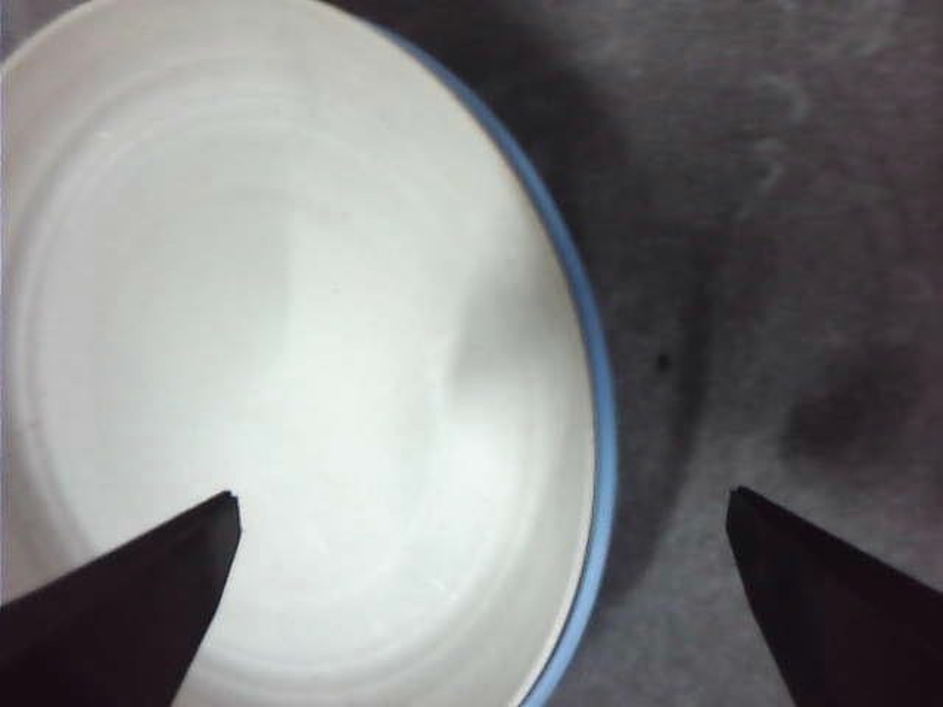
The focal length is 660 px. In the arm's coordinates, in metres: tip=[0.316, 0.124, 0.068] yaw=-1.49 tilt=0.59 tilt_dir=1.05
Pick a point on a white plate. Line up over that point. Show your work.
White plate: at (286, 283)
Where the gripper would land: (552, 477)
Gap right in the image: about -0.078 m
Gap up in the image: about 0.044 m
Image right, in the arm's axes = (cos(yaw), sin(yaw)) = (cos(-1.49), sin(-1.49)) = (0.081, -0.997)
Image up, in the arm's axes = (-sin(yaw), cos(yaw)) = (0.997, 0.081)
Move = gap right * image right + gap up * image up = -0.078 * (0.081, -0.997) + 0.044 * (0.997, 0.081) = (0.038, 0.081) m
Goal = tip + move = (0.316, 0.124) + (0.038, 0.081) = (0.354, 0.205) m
Length of the move = sqrt(0.038^2 + 0.081^2) = 0.089 m
Already lined up (within 0.02 m)? 0.089 >= 0.02, so no
